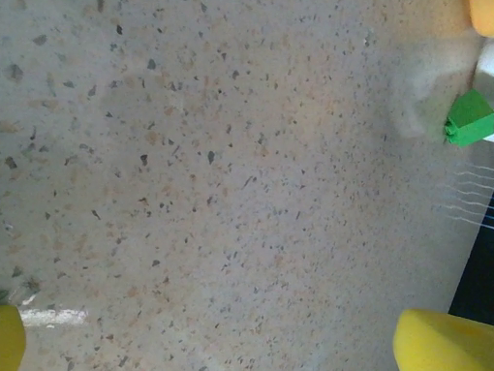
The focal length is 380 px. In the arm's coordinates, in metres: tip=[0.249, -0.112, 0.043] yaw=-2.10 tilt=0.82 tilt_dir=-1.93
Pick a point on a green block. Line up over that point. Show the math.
Green block: pixel (470, 123)
Spot straight below the gripper: (126, 273)
Offset right in the image ≈ 0.319 m
Offset up in the image ≈ 0.008 m
Image right, in the arm's axes = (cos(yaw), sin(yaw)) = (cos(-2.10), sin(-2.10)) = (-0.505, -0.863)
Image up, in the arm's axes = (-sin(yaw), cos(yaw)) = (0.863, -0.505)
Move = offset right × image right + offset up × image up = 0.319 × (-0.505, -0.863) + 0.008 × (0.863, -0.505) = (-0.154, -0.279) m
New position = tip + move = (0.249, -0.112) + (-0.154, -0.279) = (0.095, -0.391) m
Distance to move = √((-0.154)² + (-0.279)²) = 0.319 m
Lined up to begin with (within 0.02 m)? 0.319 ≥ 0.02, so no
